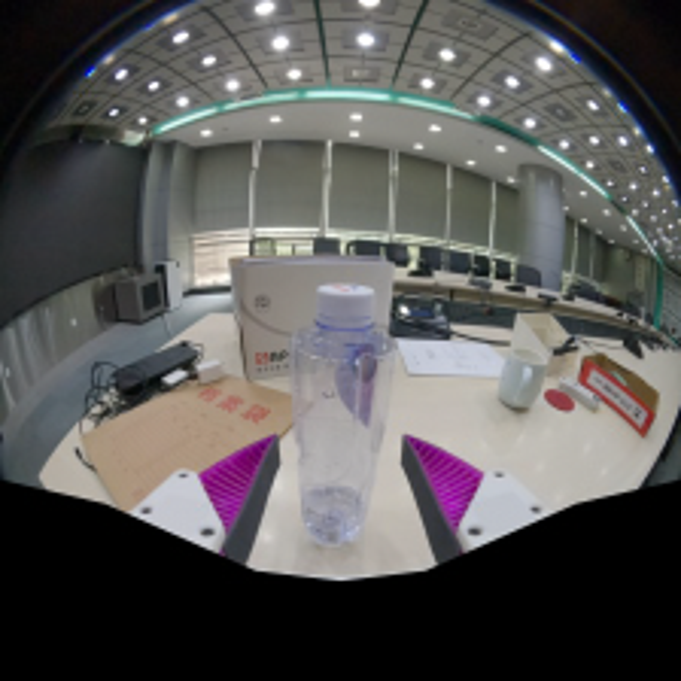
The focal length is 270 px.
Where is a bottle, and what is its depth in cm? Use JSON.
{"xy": [342, 369], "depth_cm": 13.3}
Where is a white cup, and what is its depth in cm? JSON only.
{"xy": [524, 372], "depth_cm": 38.1}
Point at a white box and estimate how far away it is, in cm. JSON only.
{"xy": [275, 299], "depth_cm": 45.0}
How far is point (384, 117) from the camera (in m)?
2.815
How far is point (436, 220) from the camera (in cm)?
515.2
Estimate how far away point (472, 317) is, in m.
2.142
